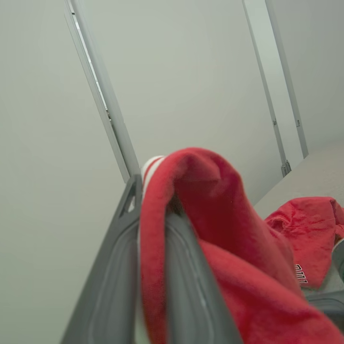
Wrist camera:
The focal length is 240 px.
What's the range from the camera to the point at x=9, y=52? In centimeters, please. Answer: 52.4
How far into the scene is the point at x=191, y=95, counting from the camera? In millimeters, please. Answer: 961
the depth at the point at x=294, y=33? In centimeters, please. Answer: 115.1
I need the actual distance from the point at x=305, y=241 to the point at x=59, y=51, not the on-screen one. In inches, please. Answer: 28.9
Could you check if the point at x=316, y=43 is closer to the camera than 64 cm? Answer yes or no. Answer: no
